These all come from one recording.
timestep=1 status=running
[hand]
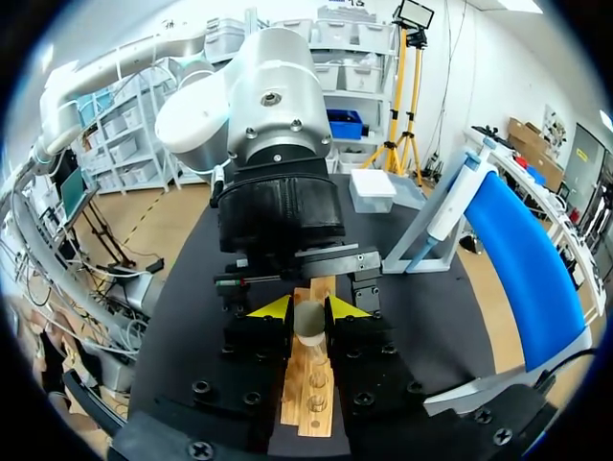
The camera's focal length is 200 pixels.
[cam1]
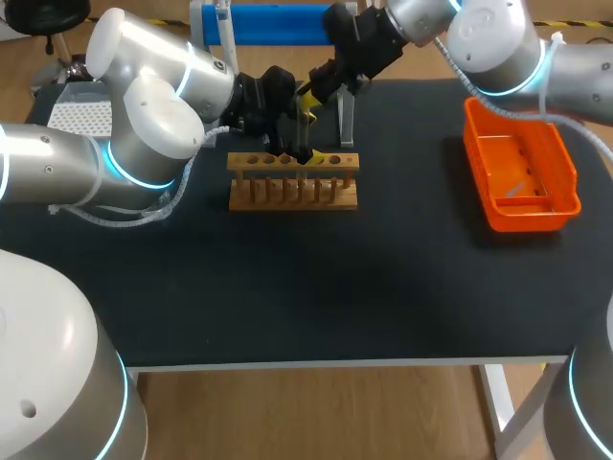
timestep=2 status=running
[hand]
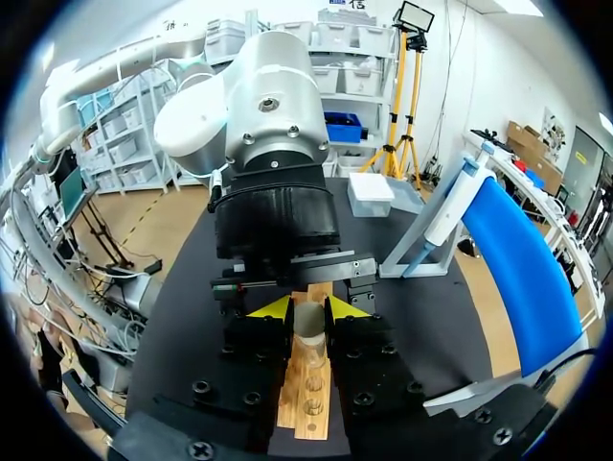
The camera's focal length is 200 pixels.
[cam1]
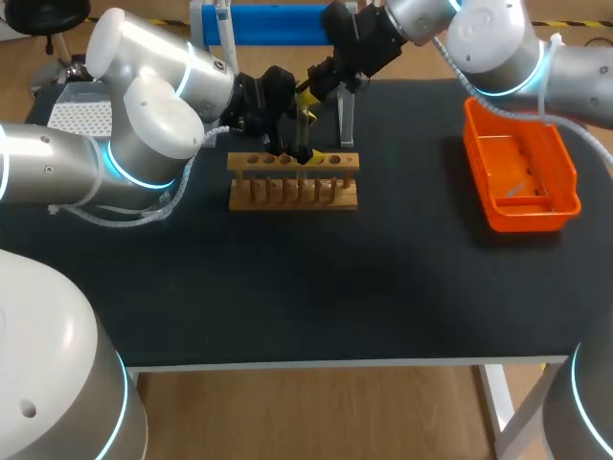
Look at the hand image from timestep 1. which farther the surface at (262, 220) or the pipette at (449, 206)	pipette at (449, 206)
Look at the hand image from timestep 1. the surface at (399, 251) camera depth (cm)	34.4
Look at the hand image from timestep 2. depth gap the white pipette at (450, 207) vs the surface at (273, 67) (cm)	5.2
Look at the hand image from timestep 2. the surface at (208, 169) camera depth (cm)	23.8
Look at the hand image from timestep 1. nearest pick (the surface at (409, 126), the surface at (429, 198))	surface at (429, 198)
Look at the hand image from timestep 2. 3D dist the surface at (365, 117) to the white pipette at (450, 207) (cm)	216.0
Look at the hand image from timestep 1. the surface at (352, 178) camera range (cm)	54.4
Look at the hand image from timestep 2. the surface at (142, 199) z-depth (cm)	202.2
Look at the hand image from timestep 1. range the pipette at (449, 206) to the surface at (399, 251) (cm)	16.0
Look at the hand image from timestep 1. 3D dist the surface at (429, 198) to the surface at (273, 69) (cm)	27.2
